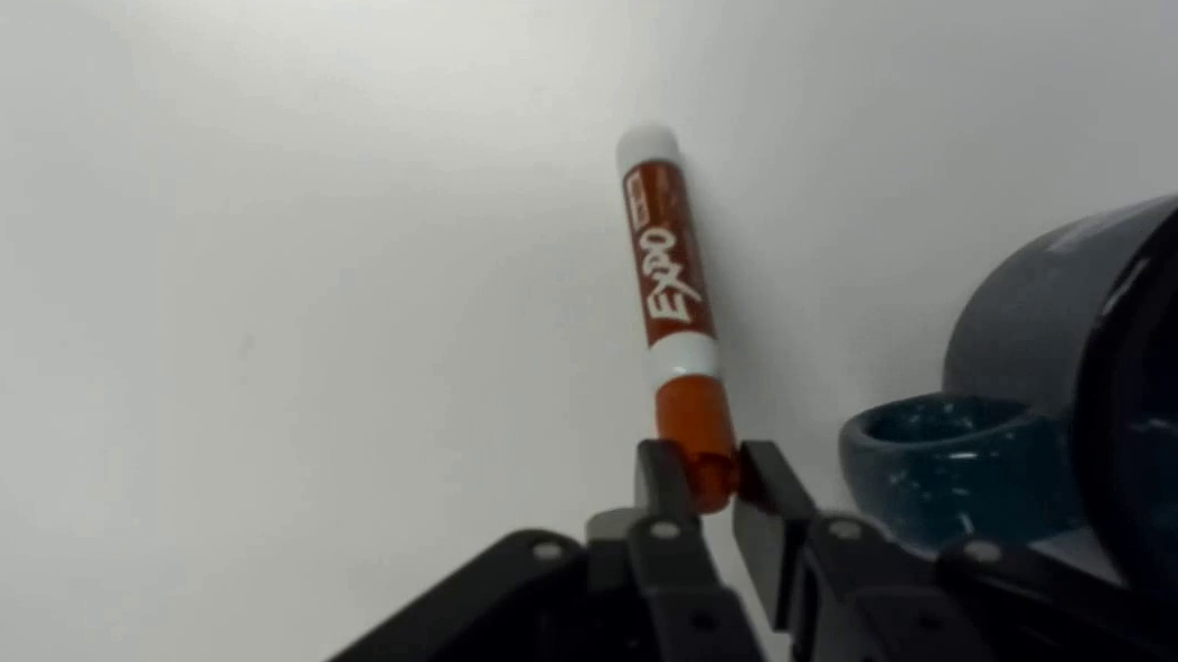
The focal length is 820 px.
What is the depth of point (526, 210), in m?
0.247
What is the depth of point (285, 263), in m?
0.259
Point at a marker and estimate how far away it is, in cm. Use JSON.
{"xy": [682, 356], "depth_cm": 18.7}
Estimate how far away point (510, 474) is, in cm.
25.5
